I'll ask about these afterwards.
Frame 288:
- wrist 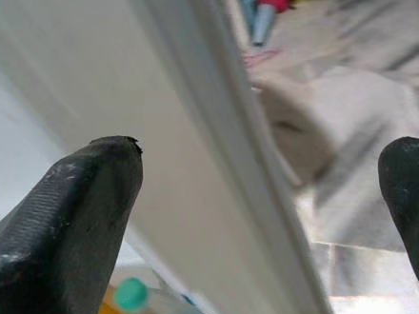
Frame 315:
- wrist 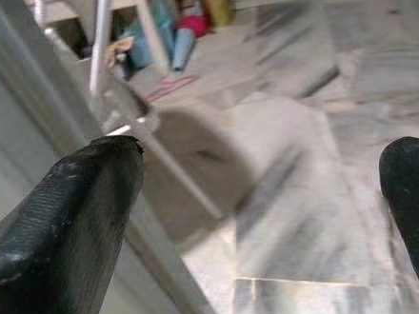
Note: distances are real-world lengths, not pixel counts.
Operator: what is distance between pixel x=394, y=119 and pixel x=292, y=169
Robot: approx. 13.7 inches
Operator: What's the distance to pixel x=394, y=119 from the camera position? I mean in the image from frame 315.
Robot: approx. 43.4 inches
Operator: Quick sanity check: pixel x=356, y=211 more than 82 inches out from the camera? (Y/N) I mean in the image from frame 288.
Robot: N
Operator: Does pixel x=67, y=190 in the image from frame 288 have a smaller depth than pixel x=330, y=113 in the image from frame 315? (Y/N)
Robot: Y
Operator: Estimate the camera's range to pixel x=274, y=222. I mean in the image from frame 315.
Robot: approx. 37.9 inches
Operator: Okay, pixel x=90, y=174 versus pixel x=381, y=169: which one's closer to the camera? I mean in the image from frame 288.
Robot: pixel x=90, y=174
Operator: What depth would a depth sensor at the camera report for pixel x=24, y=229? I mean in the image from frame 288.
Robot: approx. 2.5 inches
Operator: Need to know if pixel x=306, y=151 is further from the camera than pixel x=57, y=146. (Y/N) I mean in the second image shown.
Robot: Y
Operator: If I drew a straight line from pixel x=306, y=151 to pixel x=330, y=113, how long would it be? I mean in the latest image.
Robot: approx. 7.0 inches
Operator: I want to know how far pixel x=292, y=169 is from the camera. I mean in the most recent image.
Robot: approx. 42.0 inches
